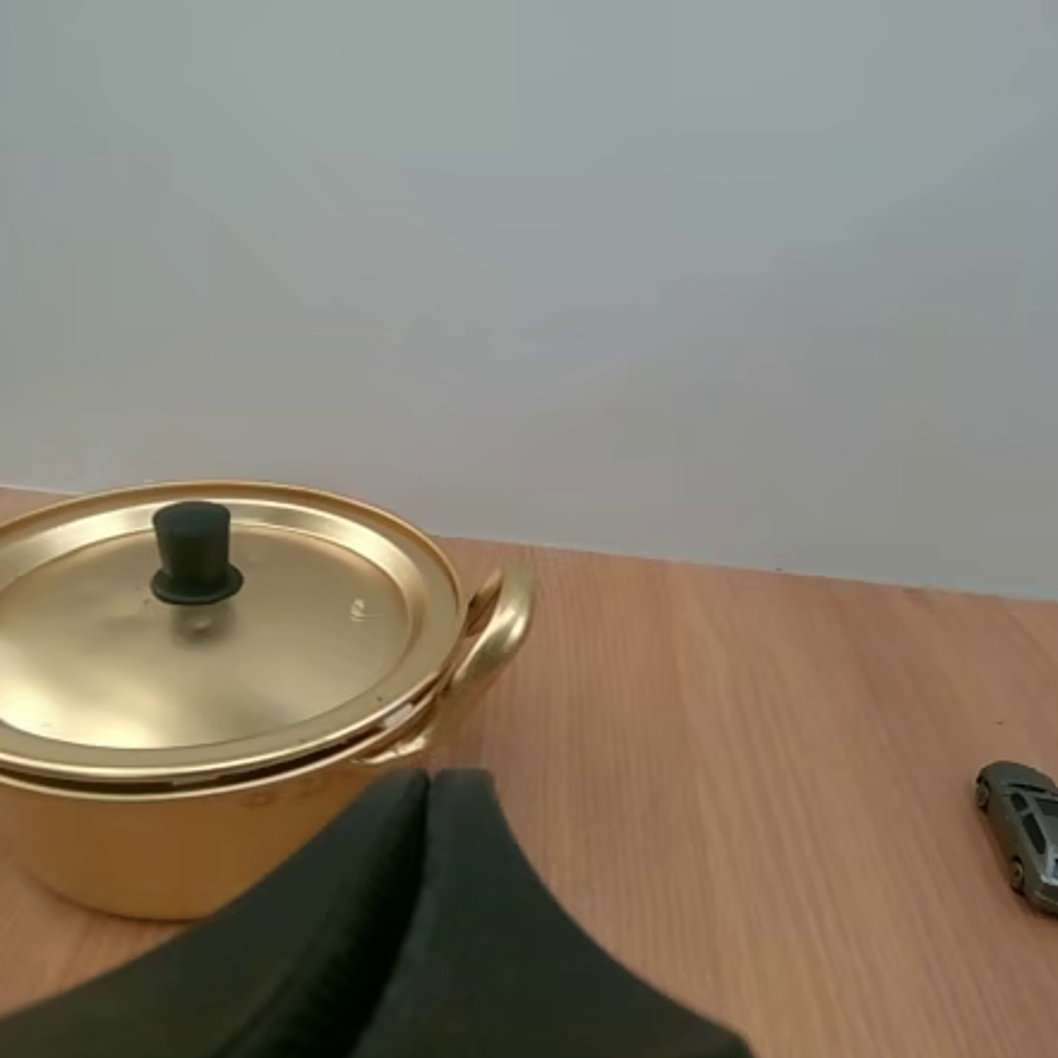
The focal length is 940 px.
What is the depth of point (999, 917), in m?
0.304
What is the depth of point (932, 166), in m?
0.401
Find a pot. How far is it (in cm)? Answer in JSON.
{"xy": [147, 850], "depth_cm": 24.4}
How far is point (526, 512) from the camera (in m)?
0.497
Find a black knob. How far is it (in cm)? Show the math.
Location: (195, 552)
Edge pixels: (197, 502), (197, 603)
Size in the image = 603 - 502 = 101 px
Actual size ~ 3.0 cm
Depth = focal length * actual size / size in the image = 940 * 3.0 / 101 = 27.9 cm
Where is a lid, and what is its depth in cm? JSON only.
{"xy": [41, 651], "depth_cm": 26.1}
